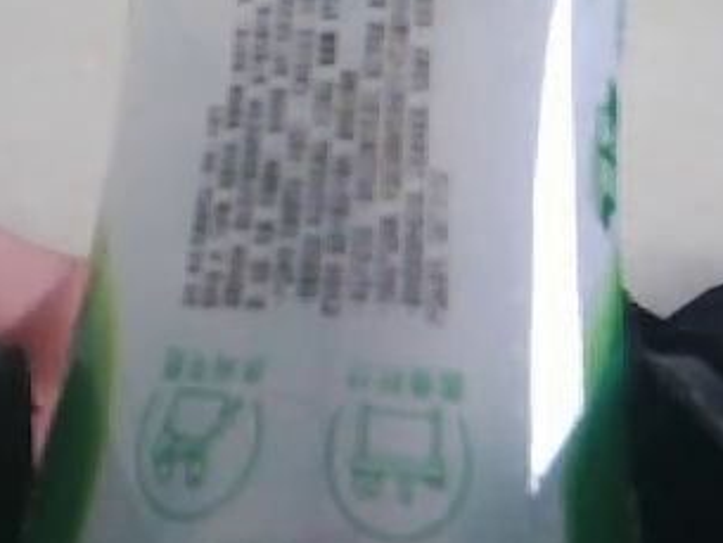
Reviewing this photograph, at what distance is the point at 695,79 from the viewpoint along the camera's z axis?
19.56 inches

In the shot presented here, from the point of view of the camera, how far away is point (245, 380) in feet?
0.267

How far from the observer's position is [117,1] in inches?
13.25

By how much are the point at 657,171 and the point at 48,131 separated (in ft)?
0.813

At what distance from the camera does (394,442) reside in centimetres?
7.9

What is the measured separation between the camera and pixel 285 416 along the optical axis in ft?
0.262

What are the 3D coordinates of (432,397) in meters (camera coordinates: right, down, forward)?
(0.005, 0.008, 0.081)

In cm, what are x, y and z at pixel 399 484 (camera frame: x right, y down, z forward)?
(0.2, 1.4, 7.9)

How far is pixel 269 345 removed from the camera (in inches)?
3.21

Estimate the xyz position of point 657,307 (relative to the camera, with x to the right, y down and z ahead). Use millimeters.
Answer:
(106, 12, 425)

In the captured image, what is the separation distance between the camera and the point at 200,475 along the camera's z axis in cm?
8.0

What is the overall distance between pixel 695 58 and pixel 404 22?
44.7cm

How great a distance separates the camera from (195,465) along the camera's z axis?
8.0 cm

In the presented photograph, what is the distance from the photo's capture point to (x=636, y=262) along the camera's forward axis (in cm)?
42.8
